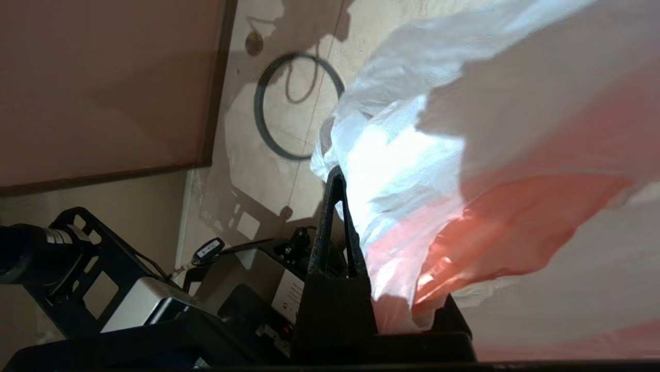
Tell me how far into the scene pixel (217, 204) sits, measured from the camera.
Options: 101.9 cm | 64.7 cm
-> 101.9 cm
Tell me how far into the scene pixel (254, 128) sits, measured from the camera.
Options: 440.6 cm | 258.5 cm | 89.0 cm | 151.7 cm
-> 89.0 cm
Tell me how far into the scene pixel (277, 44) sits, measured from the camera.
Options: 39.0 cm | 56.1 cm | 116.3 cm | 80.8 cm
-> 80.8 cm
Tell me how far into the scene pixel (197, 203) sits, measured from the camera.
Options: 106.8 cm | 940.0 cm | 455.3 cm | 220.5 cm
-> 106.8 cm
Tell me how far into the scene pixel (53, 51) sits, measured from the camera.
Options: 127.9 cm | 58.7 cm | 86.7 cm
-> 58.7 cm
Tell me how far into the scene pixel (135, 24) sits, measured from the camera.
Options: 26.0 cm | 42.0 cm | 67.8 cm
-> 67.8 cm
